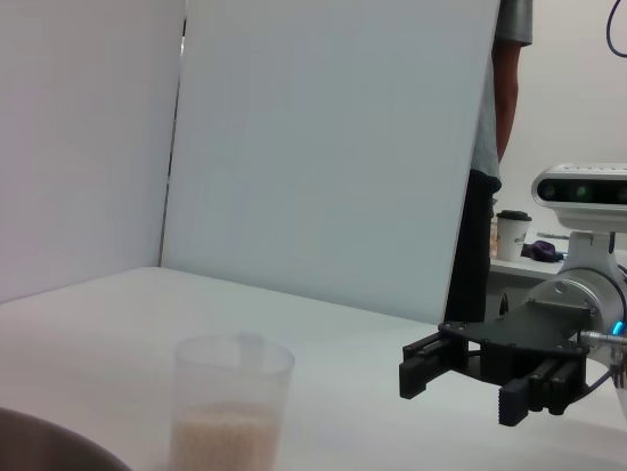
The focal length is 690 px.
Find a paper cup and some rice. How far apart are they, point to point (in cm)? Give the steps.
Paper cup: pixel (514, 235), depth ~ 209.3 cm
Rice: pixel (224, 449), depth ~ 38.9 cm
Difference across the image ~ 66.1 cm
Depth difference = 209.3 - 38.9 = 170.4 cm
Straight-line distance = sqrt(difference across the image**2 + depth difference**2) = sqrt(66.1**2 + 170.4**2) = 182.8 cm
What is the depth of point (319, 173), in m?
0.90
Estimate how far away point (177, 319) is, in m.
0.73
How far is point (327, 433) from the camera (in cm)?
50.0
